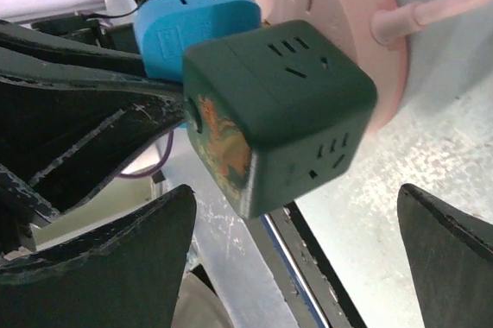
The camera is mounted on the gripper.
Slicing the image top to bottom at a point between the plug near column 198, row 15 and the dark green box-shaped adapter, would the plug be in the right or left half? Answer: left
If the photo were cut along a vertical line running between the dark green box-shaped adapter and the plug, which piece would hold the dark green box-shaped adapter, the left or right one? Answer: right
